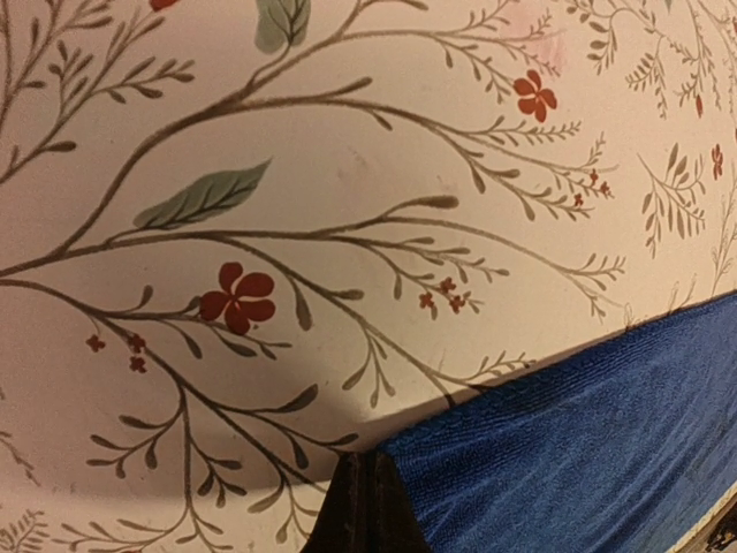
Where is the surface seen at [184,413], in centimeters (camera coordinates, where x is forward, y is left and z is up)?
(8.1, 4.2, -3.3)

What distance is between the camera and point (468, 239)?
94 millimetres

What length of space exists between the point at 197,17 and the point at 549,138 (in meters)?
0.092

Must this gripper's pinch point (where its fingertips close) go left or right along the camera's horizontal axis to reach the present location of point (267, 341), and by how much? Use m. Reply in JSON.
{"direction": "left", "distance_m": 0.022}

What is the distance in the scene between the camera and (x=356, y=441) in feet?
0.314

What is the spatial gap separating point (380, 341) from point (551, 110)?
0.254 feet

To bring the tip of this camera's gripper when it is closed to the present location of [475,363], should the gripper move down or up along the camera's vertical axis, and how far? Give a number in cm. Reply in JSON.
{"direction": "up", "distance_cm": 2.7}

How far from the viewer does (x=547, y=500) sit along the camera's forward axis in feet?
0.418

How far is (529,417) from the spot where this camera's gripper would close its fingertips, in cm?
5.5

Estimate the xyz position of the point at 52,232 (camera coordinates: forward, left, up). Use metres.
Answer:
(0.064, 0.066, 0.008)

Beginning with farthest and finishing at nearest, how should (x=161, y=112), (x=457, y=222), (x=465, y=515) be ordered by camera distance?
(x=465, y=515), (x=457, y=222), (x=161, y=112)

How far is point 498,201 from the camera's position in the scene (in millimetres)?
94

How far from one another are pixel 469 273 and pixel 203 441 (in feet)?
0.255

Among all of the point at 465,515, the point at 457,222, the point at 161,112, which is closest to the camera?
the point at 161,112

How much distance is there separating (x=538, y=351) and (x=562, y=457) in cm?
5.2

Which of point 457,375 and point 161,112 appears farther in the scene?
point 457,375

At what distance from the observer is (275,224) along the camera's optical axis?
0.079m

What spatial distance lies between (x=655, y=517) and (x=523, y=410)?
210mm

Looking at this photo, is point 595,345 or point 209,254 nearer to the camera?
point 209,254

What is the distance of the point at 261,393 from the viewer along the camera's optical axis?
0.085m

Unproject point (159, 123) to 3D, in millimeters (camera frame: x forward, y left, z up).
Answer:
(68, 41, 29)

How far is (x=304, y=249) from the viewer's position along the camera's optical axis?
8.2 centimetres

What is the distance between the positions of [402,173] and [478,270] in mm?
31

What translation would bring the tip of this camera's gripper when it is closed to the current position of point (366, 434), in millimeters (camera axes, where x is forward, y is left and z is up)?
(3, 0, 9)

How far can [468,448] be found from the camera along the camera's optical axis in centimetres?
10.6

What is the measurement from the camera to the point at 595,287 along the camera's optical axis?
0.368 ft

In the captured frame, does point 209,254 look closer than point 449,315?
Yes
